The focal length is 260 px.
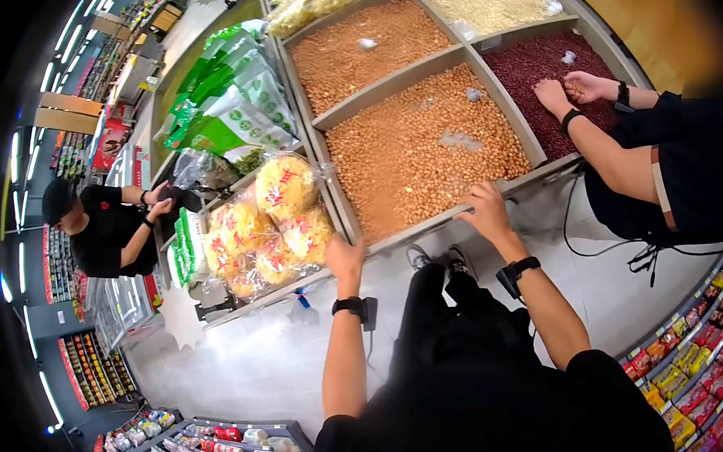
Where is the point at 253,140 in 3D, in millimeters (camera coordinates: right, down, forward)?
(-283, -220, 602)

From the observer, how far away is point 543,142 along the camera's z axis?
20.84 inches

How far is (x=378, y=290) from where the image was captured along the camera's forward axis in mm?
1481

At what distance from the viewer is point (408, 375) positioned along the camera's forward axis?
0.366 m

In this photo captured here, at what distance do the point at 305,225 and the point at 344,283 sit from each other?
0.192m

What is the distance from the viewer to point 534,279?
0.366m

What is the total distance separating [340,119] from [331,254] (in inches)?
15.69

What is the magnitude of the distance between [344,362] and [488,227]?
36.0 centimetres

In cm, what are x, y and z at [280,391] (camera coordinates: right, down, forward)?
(-78.5, 147.5, 190.6)

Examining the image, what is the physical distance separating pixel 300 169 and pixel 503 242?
0.462 m

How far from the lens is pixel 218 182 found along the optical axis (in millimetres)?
748

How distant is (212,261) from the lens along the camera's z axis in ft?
2.159

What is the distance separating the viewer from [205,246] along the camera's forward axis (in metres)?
0.650

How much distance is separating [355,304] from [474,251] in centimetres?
119.1

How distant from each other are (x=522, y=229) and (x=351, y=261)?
114.5cm

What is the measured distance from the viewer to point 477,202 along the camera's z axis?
479 mm

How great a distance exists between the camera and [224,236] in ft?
2.143

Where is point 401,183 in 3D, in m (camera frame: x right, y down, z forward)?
(0.100, -0.111, 0.652)
